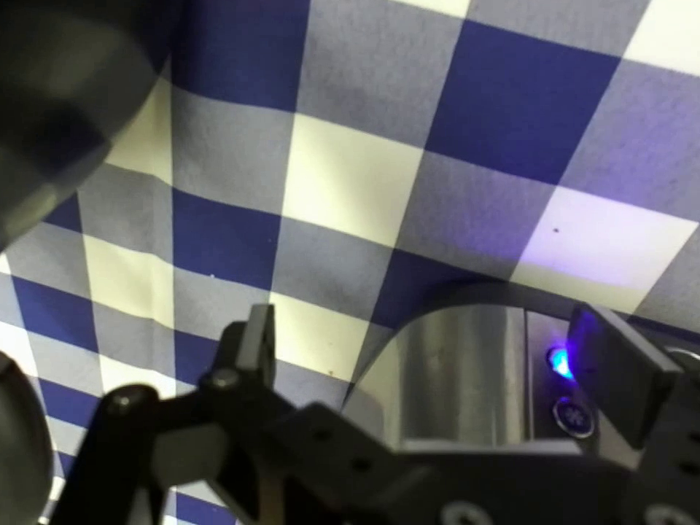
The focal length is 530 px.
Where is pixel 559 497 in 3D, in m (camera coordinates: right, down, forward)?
(0.033, 0.038, 0.088)

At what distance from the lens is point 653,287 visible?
18.2cm

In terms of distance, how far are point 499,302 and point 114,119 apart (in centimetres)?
12.4

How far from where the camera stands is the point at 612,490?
90mm

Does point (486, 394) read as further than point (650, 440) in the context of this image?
Yes

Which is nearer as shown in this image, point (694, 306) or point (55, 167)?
point (55, 167)

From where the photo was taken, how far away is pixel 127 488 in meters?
0.08

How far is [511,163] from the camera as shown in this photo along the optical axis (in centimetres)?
16.6

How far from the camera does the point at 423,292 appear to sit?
203mm

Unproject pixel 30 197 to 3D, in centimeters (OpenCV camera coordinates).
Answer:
(-6.7, -1.4, 10.8)

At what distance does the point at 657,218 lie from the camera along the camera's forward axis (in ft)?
0.55

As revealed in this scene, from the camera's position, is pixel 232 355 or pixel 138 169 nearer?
pixel 232 355

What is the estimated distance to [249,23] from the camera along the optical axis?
0.16 metres

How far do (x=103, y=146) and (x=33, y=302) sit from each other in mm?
165

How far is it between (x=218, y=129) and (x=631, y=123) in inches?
4.91

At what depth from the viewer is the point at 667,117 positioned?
0.493ft

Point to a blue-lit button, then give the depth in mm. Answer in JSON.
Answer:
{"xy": [558, 362], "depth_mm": 157}

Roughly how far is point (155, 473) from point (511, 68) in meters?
0.13
